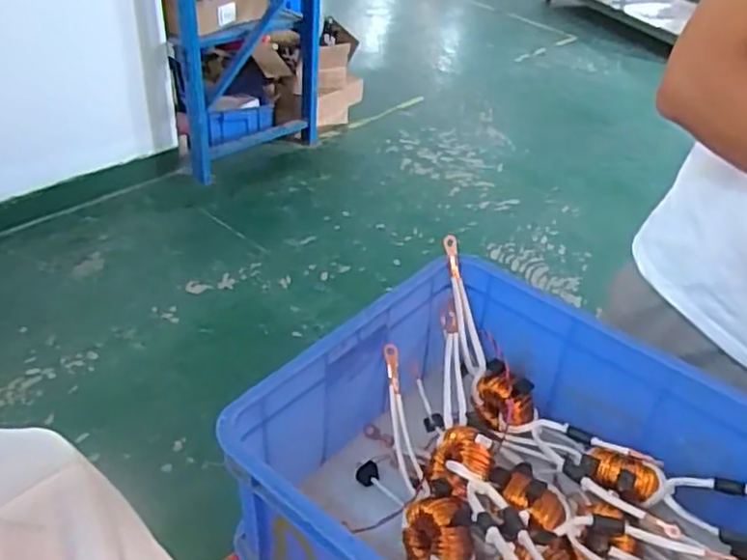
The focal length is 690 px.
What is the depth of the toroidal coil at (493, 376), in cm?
88.4
